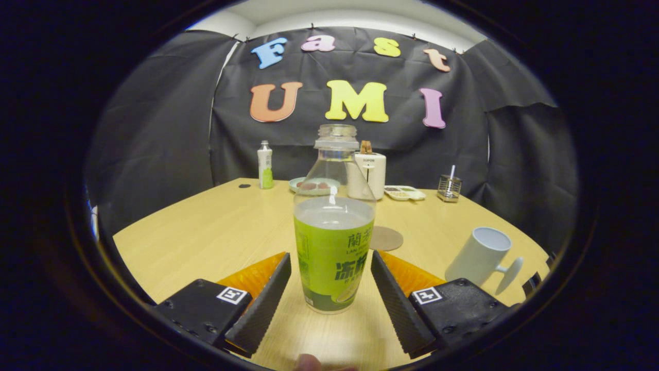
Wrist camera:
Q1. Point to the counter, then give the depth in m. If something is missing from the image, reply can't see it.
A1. (x=206, y=232), 0.257m

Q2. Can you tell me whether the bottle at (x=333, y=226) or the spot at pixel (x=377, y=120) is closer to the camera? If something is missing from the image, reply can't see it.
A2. The bottle at (x=333, y=226).

